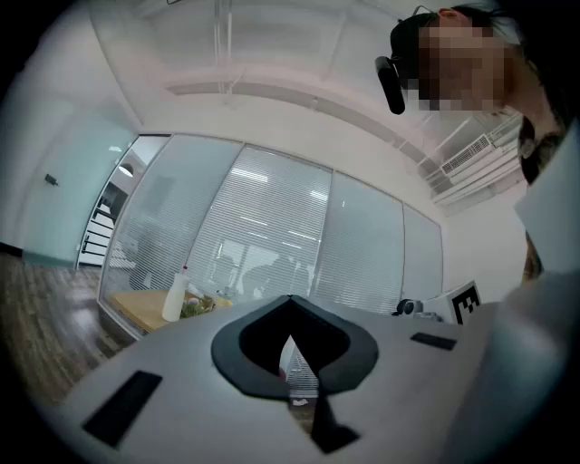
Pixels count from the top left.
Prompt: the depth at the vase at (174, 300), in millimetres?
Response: 497 millimetres

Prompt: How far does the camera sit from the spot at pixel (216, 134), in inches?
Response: 53.1 inches

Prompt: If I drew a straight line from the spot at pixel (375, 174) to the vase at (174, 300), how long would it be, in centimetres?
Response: 228.9 centimetres

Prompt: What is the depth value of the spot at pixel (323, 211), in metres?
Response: 1.301 metres

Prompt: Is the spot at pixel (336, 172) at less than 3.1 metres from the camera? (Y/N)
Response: Y

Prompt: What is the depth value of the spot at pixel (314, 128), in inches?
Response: 64.6 inches

